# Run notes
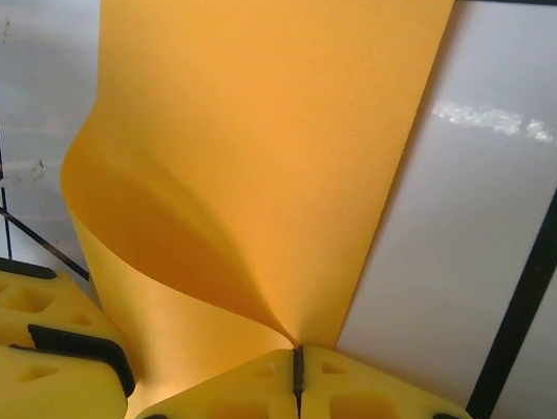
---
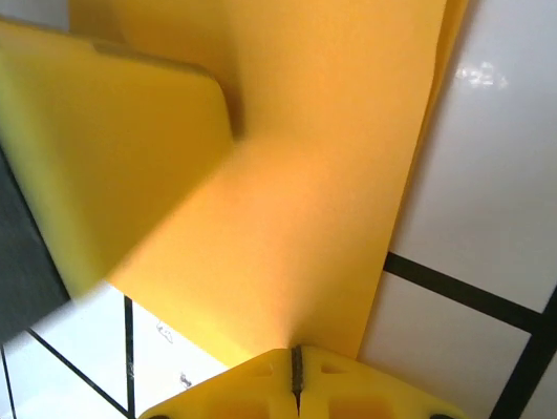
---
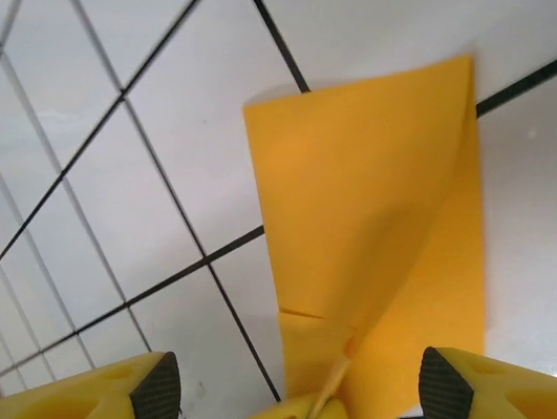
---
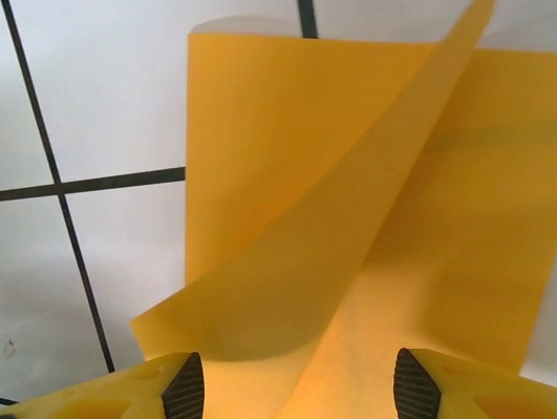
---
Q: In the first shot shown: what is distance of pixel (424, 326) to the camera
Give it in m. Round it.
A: Maybe 0.07 meters.
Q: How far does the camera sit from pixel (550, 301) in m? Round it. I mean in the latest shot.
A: About 0.09 meters from the camera.
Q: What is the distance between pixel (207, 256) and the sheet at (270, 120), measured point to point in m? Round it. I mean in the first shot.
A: roughly 0.04 meters
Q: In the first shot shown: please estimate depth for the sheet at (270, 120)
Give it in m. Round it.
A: That's 0.09 meters.
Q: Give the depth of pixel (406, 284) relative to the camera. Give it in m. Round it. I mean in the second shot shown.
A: Close to 0.07 meters.
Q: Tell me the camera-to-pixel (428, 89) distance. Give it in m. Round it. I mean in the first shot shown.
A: The depth is 0.07 meters.
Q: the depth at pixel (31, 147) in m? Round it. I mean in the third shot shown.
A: 0.31 meters.
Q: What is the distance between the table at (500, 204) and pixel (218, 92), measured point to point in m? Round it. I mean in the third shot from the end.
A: Estimated: 0.05 meters.
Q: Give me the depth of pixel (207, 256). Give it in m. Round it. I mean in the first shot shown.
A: Depth: 0.10 meters.
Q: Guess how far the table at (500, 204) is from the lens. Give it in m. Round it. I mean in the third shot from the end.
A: Roughly 0.06 meters from the viewpoint.
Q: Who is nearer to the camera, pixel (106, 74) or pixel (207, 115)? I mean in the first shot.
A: It's pixel (207, 115).
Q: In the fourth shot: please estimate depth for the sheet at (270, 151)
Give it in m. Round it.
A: I'd estimate 0.11 meters.
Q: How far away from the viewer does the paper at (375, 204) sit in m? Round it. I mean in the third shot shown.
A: The depth is 0.15 meters.
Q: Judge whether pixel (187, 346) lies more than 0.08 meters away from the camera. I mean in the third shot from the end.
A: Yes
